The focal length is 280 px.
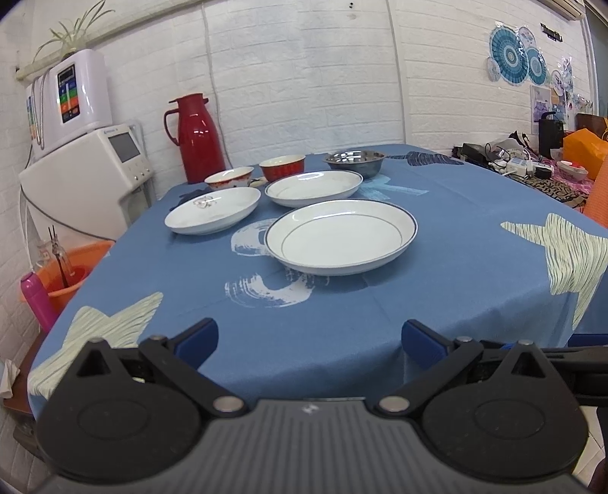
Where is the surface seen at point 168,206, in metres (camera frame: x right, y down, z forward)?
(-0.379, -0.122, 0.665)

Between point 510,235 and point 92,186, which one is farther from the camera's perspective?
point 92,186

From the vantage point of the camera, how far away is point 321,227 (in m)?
0.379

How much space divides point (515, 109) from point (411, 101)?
65.7cm

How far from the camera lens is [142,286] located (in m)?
0.325

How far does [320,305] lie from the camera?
0.847 ft

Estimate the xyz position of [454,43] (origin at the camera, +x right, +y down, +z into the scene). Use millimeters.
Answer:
(600, -893, 847)

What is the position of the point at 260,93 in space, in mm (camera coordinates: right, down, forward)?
(-181, -549, 854)

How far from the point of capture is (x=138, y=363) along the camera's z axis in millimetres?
78

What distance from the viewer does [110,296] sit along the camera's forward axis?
31.4cm

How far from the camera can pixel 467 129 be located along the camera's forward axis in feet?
3.424

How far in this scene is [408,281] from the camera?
0.882 feet

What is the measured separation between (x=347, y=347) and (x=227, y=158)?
89.3cm

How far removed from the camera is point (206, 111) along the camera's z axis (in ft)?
2.577

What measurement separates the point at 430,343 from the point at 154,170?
105.5 centimetres

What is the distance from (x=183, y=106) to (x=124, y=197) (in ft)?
1.111

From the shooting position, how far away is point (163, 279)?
13.29 inches

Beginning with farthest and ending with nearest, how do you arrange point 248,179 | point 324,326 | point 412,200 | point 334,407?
point 248,179
point 412,200
point 324,326
point 334,407

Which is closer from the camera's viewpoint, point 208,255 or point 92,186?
point 208,255

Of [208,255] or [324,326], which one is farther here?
[208,255]

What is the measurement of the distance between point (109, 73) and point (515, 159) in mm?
1585

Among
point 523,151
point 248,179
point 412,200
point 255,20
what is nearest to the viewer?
point 412,200

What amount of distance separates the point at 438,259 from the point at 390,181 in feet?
1.027
